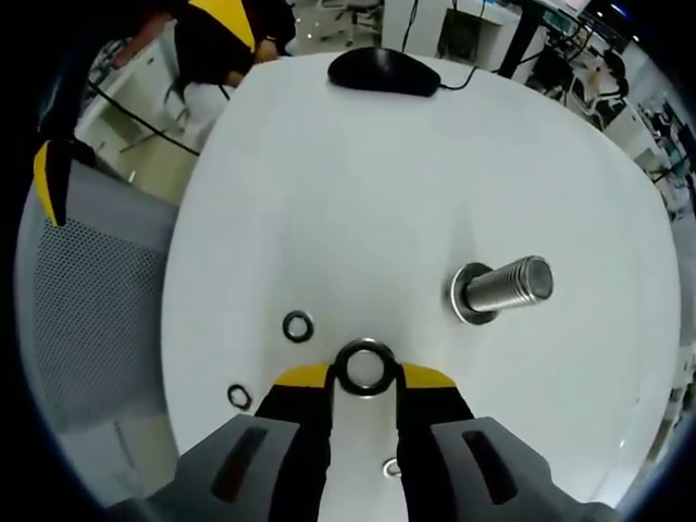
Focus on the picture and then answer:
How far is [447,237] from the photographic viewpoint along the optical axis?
0.138 meters

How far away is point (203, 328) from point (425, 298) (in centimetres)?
14.6

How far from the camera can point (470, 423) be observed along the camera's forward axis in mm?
55

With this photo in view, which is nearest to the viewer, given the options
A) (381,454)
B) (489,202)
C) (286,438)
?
(286,438)

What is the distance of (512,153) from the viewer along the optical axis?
15.5 cm

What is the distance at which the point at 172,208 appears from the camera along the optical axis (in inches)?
5.98

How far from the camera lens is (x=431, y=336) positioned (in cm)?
12.5

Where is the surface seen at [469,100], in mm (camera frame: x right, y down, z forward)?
(115, -170, 171)

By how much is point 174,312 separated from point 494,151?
0.945 ft

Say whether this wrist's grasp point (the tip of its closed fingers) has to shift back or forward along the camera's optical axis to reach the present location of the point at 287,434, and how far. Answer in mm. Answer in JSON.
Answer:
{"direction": "back", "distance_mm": 76}

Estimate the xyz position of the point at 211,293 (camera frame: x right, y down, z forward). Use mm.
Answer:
(-98, 18, 134)

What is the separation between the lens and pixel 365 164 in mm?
151

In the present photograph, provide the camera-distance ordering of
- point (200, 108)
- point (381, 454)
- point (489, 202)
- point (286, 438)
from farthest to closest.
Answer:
point (200, 108) > point (489, 202) > point (381, 454) > point (286, 438)

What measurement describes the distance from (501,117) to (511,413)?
26.5 cm

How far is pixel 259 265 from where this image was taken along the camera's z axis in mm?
137

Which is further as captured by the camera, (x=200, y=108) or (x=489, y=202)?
(x=200, y=108)

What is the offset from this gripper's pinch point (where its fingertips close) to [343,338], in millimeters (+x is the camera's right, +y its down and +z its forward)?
(-12, -21, 1)

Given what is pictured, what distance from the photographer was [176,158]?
829 mm

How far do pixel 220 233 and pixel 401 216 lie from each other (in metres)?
0.126

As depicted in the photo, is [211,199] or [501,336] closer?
[501,336]

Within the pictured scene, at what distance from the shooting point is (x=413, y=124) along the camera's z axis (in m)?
0.161

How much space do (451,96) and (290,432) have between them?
27.4 cm

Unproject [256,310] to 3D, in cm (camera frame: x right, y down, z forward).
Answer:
(-6.2, 2.7, 13.1)

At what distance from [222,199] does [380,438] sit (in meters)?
0.198

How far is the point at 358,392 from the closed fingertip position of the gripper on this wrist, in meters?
0.013

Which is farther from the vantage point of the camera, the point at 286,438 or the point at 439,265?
the point at 439,265

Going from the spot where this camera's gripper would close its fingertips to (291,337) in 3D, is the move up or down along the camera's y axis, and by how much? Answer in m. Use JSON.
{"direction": "up", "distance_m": 0.020}
